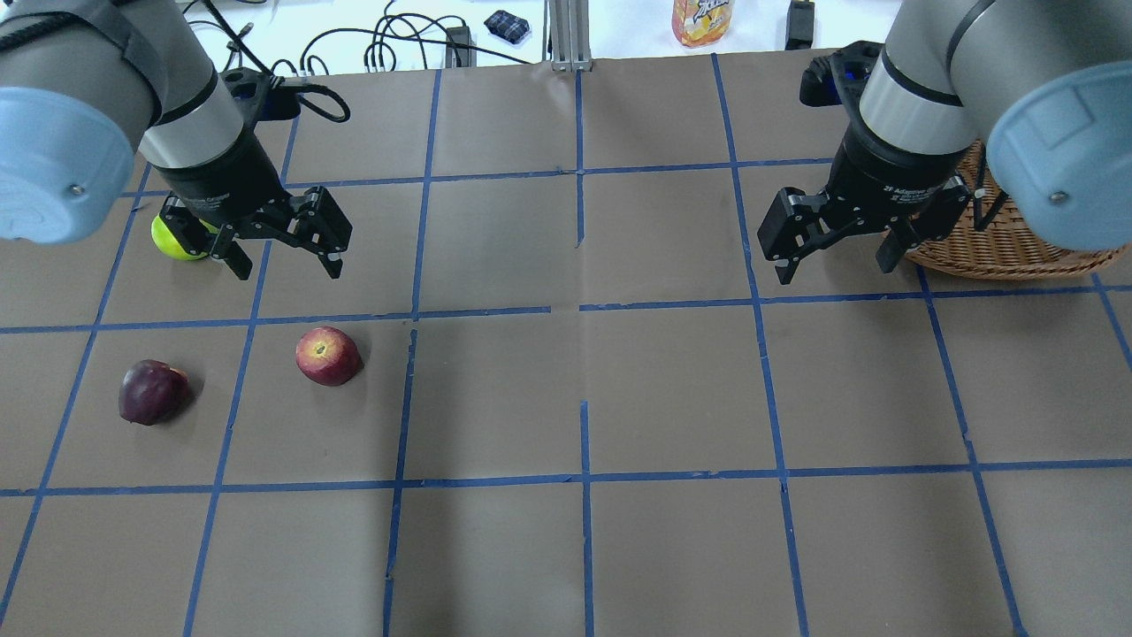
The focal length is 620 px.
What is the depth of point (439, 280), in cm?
91.6
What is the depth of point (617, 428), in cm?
80.9
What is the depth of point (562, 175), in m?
0.983
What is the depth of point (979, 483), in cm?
76.1
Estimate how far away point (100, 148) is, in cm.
31.9
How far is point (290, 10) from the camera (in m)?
1.298
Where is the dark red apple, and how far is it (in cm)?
(150, 392), 79.8 cm
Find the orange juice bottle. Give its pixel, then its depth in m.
(693, 21), 1.143 m
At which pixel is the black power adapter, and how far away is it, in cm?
(799, 21), 115.8 cm
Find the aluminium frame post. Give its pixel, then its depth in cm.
(568, 19), 97.5 cm
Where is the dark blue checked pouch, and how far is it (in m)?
(510, 27), 1.208 m
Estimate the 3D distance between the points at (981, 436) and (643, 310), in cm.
45.5
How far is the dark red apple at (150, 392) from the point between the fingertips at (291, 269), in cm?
35.3
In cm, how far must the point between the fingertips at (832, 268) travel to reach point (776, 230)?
10.6
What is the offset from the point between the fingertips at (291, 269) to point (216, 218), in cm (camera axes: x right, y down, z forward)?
-0.6, -3.1, -12.1
